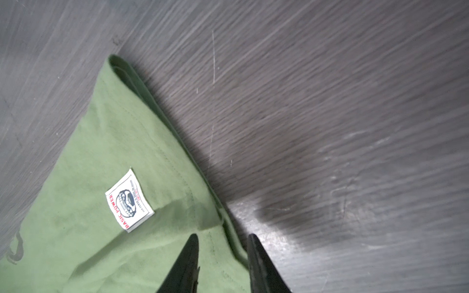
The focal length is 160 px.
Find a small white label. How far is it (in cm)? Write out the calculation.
Location: (131, 209)
Edge pixels: (117, 182), (139, 224)
Size in the image = √((139 − 117)² + (224 − 182)²) = 47 px
True size ≈ 3.9 cm
Depth = focal length × true size / size in the image = 160 × 3.9 / 47 = 13.3 cm
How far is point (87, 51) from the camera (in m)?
0.14
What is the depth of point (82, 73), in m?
0.14
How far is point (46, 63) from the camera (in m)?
0.17
